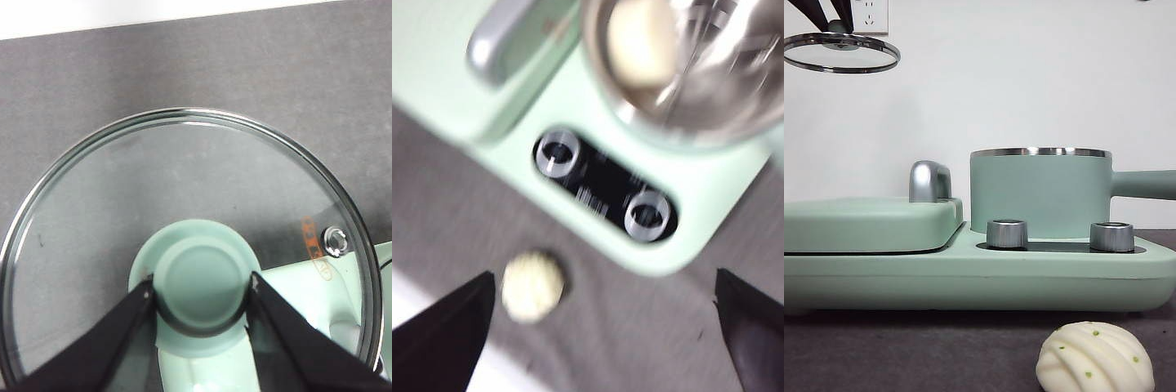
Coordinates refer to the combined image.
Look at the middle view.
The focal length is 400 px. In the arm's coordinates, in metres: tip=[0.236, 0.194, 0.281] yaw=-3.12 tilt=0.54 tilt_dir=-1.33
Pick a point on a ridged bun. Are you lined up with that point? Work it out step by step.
Ridged bun: at (533, 285)
Spot straight below the gripper: (636, 262)
Gap right in the image ≈ -0.090 m
Gap up in the image ≈ -0.022 m
Image right, in the arm's axes = (cos(yaw), sin(yaw)) = (cos(-3.12), sin(-3.12)) = (-1.000, -0.022)
Image up, in the arm's axes = (-sin(yaw), cos(yaw)) = (0.022, -1.000)
Move = gap right · image right + gap up · image up = -0.090 · (-1.000, -0.022) + (-0.022) · (0.022, -1.000) = (0.090, 0.024) m
Goal = tip + move = (0.236, 0.194) + (0.090, 0.024) = (0.326, 0.218) m
Distance to move = √(0.090² + 0.024²) = 0.093 m
Lined up (within 0.02 m)? 0.093 ≥ 0.02, so no
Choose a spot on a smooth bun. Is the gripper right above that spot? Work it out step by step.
Smooth bun: at (642, 37)
Spot straight below the gripper: (636, 262)
Gap right in the image ≈ 0.007 m
Gap up in the image ≈ 0.147 m
Image right, in the arm's axes = (cos(yaw), sin(yaw)) = (cos(-3.12), sin(-3.12)) = (-1.000, -0.022)
Image up, in the arm's axes = (-sin(yaw), cos(yaw)) = (0.022, -1.000)
Move = gap right · image right + gap up · image up = 0.007 · (-1.000, -0.022) + 0.147 · (0.022, -1.000) = (-0.004, -0.147) m
Goal = tip + move = (0.236, 0.194) + (-0.004, -0.147) = (0.232, 0.047) m
Distance to move = √((-0.004)² + (-0.147)²) = 0.147 m
Lined up (within 0.02 m)? 0.147 ≥ 0.02, so no
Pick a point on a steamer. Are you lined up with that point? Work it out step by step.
Steamer: at (718, 108)
Spot straight below the gripper: (636, 262)
Gap right in the image ≈ 0.057 m
Gap up in the image ≈ 0.105 m
Image right, in the arm's axes = (cos(yaw), sin(yaw)) = (cos(-3.12), sin(-3.12)) = (-1.000, -0.022)
Image up, in the arm's axes = (-sin(yaw), cos(yaw)) = (0.022, -1.000)
Move = gap right · image right + gap up · image up = 0.057 · (-1.000, -0.022) + 0.105 · (0.022, -1.000) = (-0.055, -0.106) m
Goal = tip + move = (0.236, 0.194) + (-0.055, -0.106) = (0.181, 0.088) m
Distance to move = √((-0.055)² + (-0.106)²) = 0.119 m
Lined up (within 0.02 m)? 0.119 ≥ 0.02, so no
